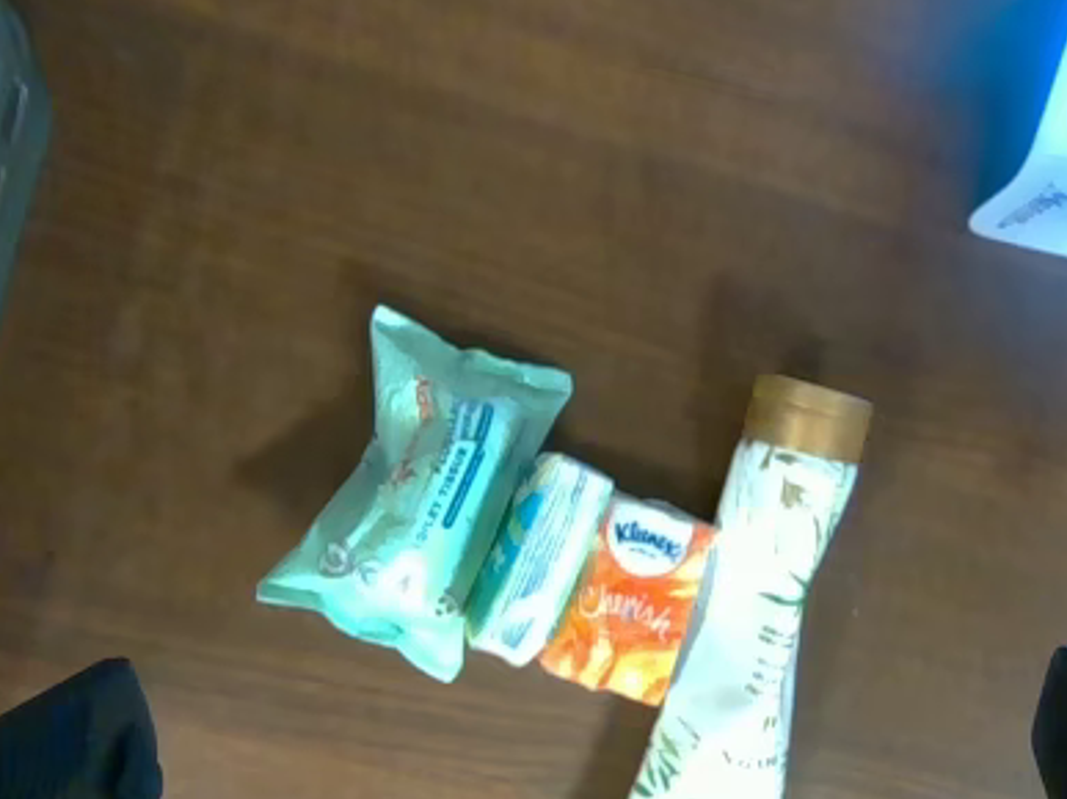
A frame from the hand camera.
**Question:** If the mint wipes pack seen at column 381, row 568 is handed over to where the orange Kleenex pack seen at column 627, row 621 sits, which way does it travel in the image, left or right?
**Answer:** right

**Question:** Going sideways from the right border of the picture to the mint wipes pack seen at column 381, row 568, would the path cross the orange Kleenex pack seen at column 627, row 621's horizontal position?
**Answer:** yes

